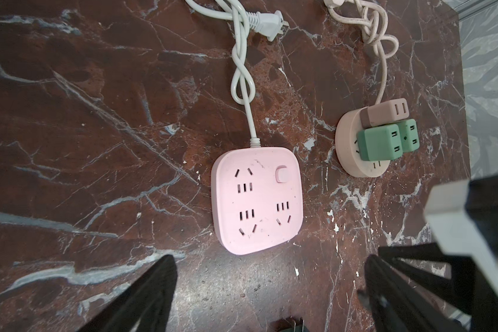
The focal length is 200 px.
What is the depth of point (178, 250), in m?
0.194
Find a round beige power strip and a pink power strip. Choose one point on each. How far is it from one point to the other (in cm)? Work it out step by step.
Round beige power strip: at (360, 168), depth ≈ 28.4 cm
Pink power strip: at (256, 175), depth ≈ 20.6 cm
Offset across the image ≈ 14.3 cm
Depth offset = 28.4 - 20.6 = 7.8 cm
Distance = sqrt(offset across the image^2 + depth offset^2) = sqrt(14.3^2 + 7.8^2) = 16.3 cm
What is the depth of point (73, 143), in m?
0.162
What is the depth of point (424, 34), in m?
0.466
